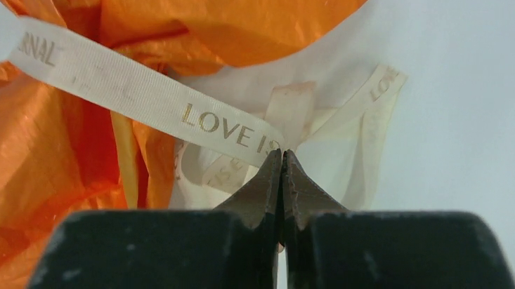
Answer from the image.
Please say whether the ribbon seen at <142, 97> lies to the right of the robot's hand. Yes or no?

no

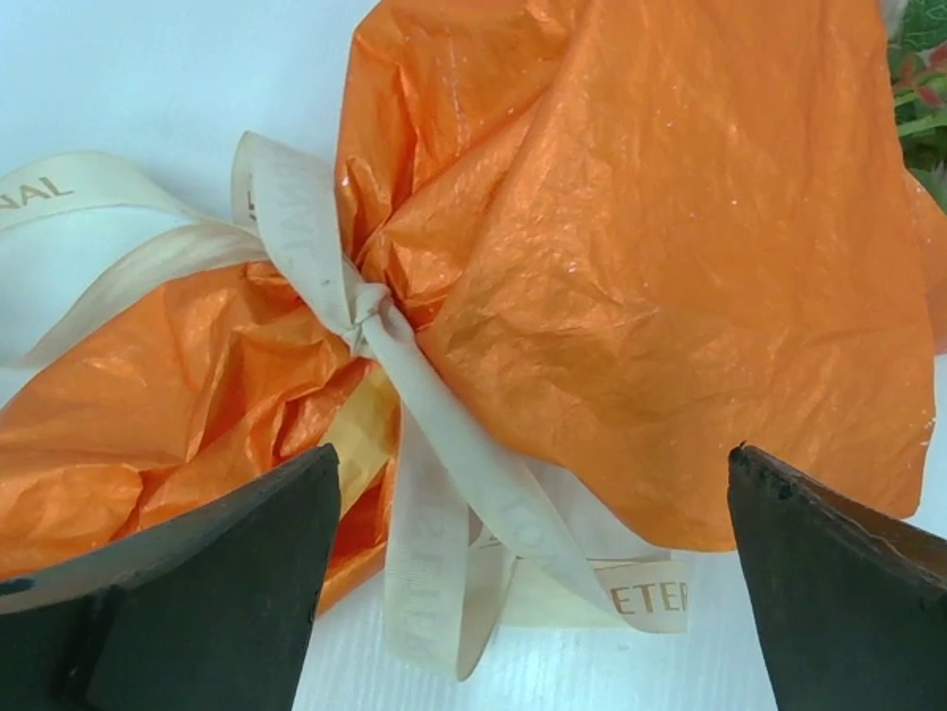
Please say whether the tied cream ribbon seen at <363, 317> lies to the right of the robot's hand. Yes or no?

no

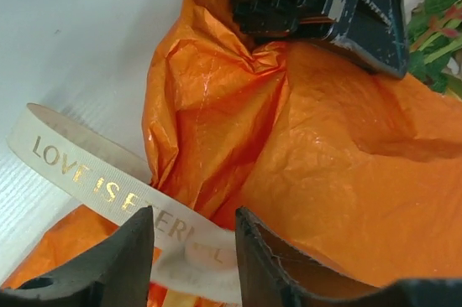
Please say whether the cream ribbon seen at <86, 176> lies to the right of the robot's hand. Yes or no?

no

